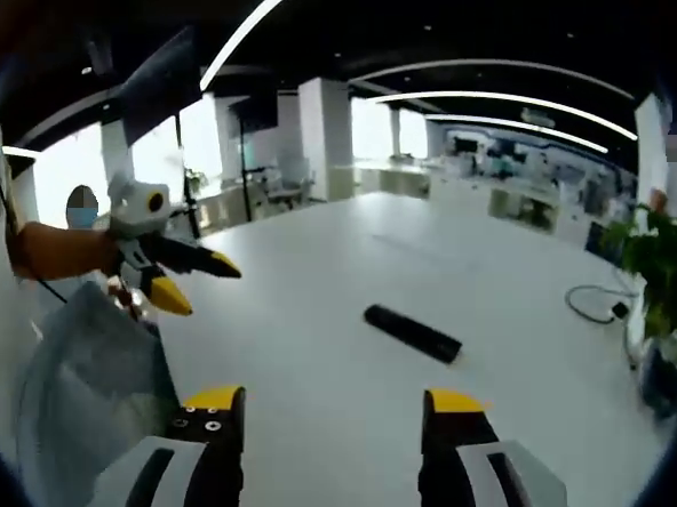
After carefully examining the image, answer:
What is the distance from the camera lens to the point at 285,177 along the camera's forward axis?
140.22 inches

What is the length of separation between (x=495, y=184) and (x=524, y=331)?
2923 millimetres

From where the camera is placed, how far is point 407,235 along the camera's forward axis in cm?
69.3

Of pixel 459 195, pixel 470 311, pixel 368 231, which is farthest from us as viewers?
pixel 459 195

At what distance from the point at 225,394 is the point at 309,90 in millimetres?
4404

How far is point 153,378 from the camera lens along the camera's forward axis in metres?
0.230

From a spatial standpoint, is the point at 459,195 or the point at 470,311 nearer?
the point at 470,311

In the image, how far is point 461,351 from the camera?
277 millimetres

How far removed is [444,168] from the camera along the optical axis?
125.16 inches

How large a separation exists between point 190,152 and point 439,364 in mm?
3741

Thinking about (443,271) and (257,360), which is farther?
(443,271)

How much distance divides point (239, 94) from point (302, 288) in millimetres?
3945

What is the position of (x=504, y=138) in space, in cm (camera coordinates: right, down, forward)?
(288.2, -206.1, 312.7)

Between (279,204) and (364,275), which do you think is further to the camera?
(279,204)

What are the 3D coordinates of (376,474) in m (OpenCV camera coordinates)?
(0.036, 0.191, 0.143)

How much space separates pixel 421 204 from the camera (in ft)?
3.542

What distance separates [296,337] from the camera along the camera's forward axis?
32.0 cm

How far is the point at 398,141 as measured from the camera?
14.801 feet

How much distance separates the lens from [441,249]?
0.590 metres

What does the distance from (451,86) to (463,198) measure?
251.2 centimetres

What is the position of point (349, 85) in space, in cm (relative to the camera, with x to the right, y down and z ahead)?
(21.8, -307.9, 361.6)

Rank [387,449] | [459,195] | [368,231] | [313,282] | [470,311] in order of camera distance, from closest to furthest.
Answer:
[387,449]
[470,311]
[313,282]
[368,231]
[459,195]

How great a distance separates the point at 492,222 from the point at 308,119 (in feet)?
12.138
